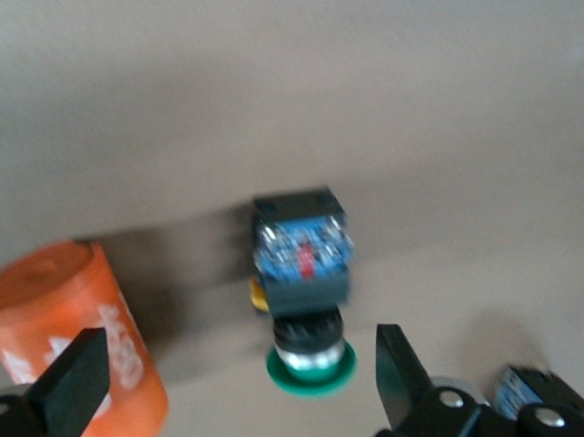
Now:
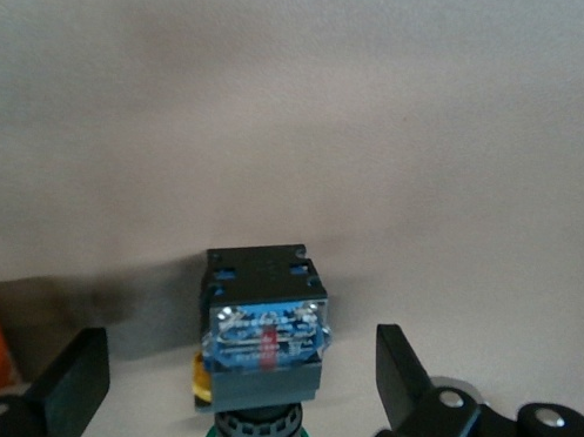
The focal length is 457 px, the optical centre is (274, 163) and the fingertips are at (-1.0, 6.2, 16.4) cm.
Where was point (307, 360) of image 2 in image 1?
[338, 269]
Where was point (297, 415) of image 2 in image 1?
[337, 320]
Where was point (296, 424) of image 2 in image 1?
[338, 329]
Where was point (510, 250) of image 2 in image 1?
[507, 180]
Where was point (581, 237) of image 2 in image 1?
[570, 163]
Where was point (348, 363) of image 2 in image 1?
[374, 284]
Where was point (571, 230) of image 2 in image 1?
[559, 158]
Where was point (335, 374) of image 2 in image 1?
[366, 292]
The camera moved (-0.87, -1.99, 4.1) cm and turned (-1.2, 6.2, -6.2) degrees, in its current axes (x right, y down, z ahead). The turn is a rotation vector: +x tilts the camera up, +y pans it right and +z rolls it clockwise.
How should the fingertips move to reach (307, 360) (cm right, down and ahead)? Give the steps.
In image 1: (338, 269)
Lens distortion: small
Corrected for the turn = (338, 269) rotated by (1.2, -6.2, 6.2) degrees = (277, 262)
Disparity in y = 262 - 360 = -98 px
Pixels from centre = 262 - 163 = 99 px
Depth = (focal length * move down - pixels from centre * move ahead) / disparity = (457 * (-1.99) - 99 * 4.1) / (-98) = (-909.43 - 405.9) / (-98) = -1315.33 / (-98) = 13.4 cm
Right of the camera = (x - centre x) * depth / focal length = (307 - 274) * 13.4 / 457 = 1.0 cm
Down from the camera = (y - centre y) * depth / focal length = (360 - 163) * 13.4 / 457 = 5.8 cm
From the fingertips = (right, down, depth) - fingertips = (1.0, 5.8, 13.4) - (-1.0, 6.2, 16.4) = (2.0, -0.4, -3.0) cm
If I closed now, would that point be between the fingertips? maybe
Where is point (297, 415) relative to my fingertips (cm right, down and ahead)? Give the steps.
In image 1: (337, 320)
Lens distortion: small
Corrected for the turn = (337, 320) rotated by (1.2, -6.2, 6.2) degrees = (270, 311)
Disparity in y = 311 - 415 = -104 px
Pixels from centre = 311 - 163 = 148 px
Depth = (focal length * move down - pixels from centre * move ahead) / disparity = (457 * (-1.99) - 148 * 4.1) / (-104) = (-909.43 - 606.8) / (-104) = -1516.23 / (-104) = 14.6 cm
Right of the camera = (x - centre x) * depth / focal length = (297 - 274) * 14.6 / 457 = 0.7 cm
Down from the camera = (y - centre y) * depth / focal length = (415 - 163) * 14.6 / 457 = 8.1 cm
From the fingertips = (right, down, depth) - fingertips = (0.7, 8.1, 14.6) - (-1.0, 6.2, 16.4) = (1.7, 1.9, -1.8) cm
If I closed now, would that point be between the fingertips? maybe
